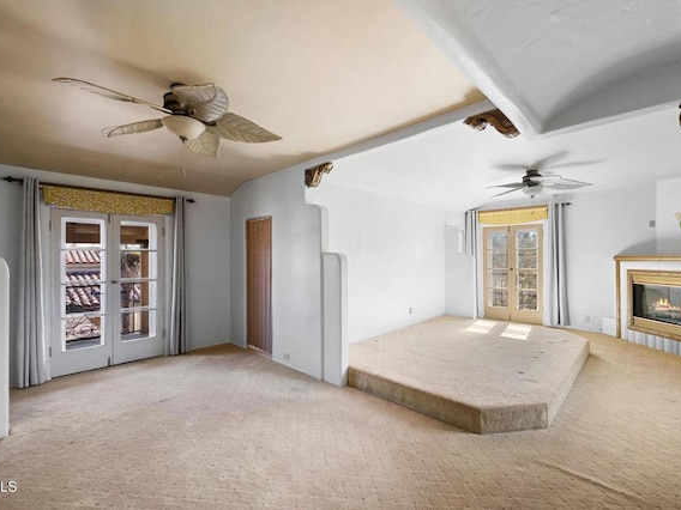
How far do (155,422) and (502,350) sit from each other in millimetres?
4164

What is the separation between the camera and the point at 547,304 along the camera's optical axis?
6004mm

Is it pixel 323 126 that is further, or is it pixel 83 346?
pixel 83 346

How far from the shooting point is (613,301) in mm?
5384

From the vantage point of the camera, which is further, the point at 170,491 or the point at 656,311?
the point at 656,311

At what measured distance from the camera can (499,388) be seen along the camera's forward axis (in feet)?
9.91

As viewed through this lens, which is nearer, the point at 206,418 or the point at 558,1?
the point at 558,1

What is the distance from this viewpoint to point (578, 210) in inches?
226

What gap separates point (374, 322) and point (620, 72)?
417 centimetres

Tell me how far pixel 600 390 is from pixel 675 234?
3.29 meters

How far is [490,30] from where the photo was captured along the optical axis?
1162 mm

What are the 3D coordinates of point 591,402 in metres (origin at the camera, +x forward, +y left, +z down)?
(3.08, -2.53, 1.49)

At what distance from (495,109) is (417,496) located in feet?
8.65

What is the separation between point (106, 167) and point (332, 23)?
374 centimetres

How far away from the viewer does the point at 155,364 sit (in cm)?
446

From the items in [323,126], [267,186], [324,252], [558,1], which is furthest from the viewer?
[267,186]

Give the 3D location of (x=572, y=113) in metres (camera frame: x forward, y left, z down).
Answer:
(1.66, -1.26, -0.77)

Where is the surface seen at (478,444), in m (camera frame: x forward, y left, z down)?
(2.48, -1.11, 1.52)

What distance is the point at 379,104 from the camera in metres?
2.48

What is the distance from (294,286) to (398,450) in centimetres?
236

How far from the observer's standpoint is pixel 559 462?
223 centimetres

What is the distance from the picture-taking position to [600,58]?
1345mm

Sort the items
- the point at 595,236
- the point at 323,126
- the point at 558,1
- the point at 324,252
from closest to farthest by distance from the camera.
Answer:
the point at 558,1 < the point at 323,126 < the point at 324,252 < the point at 595,236
